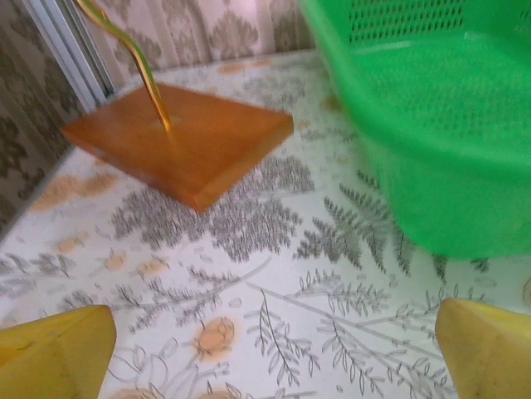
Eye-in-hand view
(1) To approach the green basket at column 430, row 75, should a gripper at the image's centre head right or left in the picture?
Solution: Right
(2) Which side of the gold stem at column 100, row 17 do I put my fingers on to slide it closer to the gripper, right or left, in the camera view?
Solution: Left
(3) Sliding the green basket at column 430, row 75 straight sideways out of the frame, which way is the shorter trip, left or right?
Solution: Right
